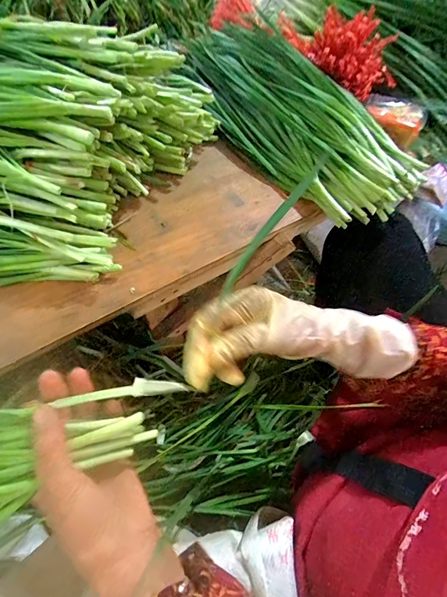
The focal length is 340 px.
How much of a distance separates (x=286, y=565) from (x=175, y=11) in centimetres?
110.0

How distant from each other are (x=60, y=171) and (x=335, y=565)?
16.28 inches

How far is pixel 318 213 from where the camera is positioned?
41.4 cm

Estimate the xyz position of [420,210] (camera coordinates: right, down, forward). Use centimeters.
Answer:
(51.2, -22.8, 87.1)

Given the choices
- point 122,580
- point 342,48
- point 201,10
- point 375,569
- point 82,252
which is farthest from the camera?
point 201,10

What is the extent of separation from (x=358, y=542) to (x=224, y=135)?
18.72 inches

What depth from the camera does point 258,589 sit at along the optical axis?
0.930 ft

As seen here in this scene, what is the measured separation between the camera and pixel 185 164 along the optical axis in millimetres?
428

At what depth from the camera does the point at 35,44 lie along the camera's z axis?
0.310 meters

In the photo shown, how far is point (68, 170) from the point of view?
0.306m

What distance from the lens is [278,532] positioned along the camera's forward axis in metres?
0.309

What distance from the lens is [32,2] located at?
0.708m

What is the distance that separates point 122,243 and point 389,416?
0.349 m

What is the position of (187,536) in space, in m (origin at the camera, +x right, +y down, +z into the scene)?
(-0.049, 0.325, 0.457)

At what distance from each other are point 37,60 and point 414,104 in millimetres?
466

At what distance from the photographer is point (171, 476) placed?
1.562 feet

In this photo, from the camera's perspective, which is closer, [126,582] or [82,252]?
[126,582]

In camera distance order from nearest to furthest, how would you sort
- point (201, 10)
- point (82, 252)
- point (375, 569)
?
point (375, 569) → point (82, 252) → point (201, 10)

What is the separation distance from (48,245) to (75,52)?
17.9 centimetres

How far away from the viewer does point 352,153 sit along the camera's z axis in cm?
39.6

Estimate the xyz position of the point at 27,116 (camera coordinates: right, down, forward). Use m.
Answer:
(-0.166, -0.154, 0.283)

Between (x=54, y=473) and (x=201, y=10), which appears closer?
(x=54, y=473)
